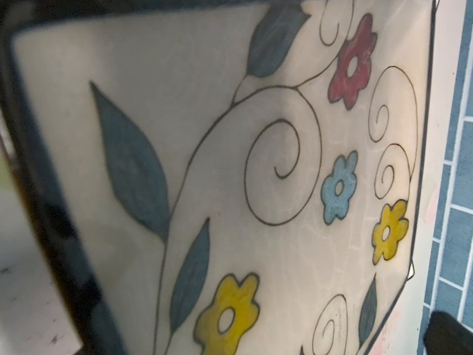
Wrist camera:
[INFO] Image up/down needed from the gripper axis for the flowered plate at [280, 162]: Up.
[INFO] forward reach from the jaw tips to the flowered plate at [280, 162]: 2 in.
